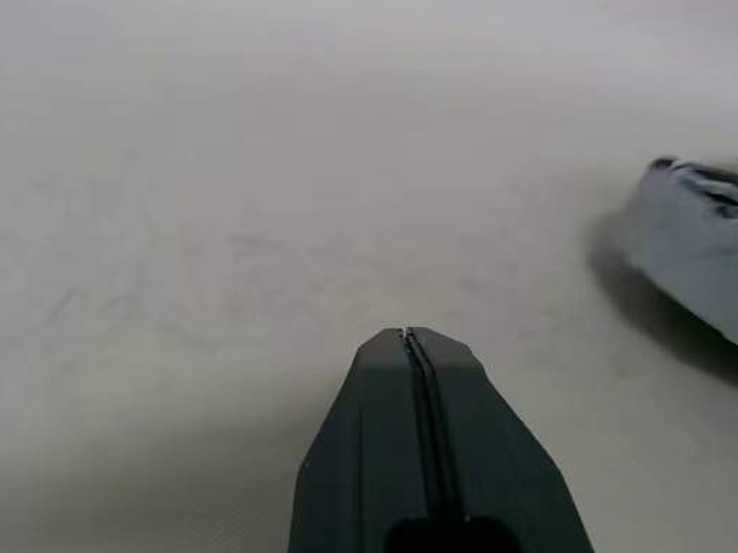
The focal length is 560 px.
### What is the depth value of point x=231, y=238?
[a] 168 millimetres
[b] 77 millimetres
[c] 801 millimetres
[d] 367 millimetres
a

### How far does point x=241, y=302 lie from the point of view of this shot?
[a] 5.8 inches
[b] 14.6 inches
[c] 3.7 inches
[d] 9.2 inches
a

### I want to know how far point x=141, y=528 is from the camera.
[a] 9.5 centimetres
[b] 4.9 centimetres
a

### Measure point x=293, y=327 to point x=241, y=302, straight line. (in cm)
1.6 centimetres

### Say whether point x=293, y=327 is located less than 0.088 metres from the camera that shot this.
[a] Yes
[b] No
b

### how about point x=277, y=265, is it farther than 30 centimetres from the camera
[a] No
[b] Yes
a

